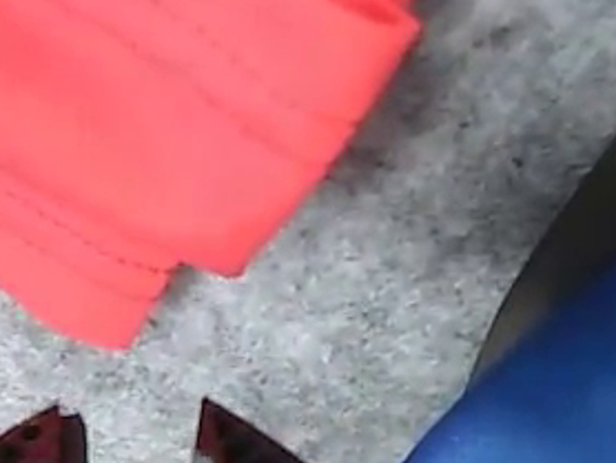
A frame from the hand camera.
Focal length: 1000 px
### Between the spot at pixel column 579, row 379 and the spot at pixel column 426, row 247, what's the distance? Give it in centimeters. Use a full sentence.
The real-world distance between the spot at pixel column 579, row 379 and the spot at pixel column 426, row 247 is approximately 3.6 cm.

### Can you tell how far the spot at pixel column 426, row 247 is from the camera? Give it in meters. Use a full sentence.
The distance from the camera to the spot at pixel column 426, row 247 is 0.154 m.

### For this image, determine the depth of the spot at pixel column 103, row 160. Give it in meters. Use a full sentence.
From where the picture was taken, the spot at pixel column 103, row 160 is about 0.122 m away.

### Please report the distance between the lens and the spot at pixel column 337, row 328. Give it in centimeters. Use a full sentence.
The distance between the lens and the spot at pixel column 337, row 328 is 16.4 cm.

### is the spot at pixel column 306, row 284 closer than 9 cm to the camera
No

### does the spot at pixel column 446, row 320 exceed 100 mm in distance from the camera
Yes

